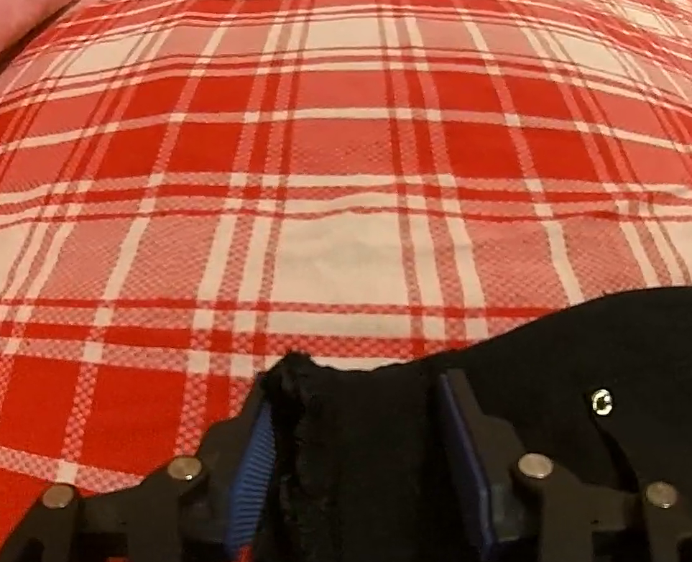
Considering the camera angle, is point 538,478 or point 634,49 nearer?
point 538,478

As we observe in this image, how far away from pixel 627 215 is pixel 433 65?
131 mm

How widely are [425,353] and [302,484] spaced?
5.4 centimetres

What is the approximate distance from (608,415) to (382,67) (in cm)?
19.9

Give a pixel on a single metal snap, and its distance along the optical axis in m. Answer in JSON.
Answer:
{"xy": [601, 399], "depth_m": 0.111}

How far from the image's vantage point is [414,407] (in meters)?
0.113

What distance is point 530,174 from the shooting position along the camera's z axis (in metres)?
0.174

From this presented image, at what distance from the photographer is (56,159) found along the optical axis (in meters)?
0.184

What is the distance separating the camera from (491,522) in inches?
2.51

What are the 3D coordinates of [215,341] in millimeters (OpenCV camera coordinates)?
(-41, 19, 132)

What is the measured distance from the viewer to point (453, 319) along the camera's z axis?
0.447ft

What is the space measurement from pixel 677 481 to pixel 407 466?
0.277 ft

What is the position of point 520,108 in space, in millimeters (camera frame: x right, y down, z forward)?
(89, -88, 199)

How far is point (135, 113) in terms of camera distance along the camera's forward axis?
0.201 metres

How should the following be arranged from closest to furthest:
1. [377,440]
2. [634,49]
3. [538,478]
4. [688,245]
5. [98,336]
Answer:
[538,478] → [377,440] → [98,336] → [688,245] → [634,49]

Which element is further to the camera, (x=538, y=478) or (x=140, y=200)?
(x=140, y=200)

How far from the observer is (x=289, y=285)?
5.64 inches

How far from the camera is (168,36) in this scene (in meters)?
0.251
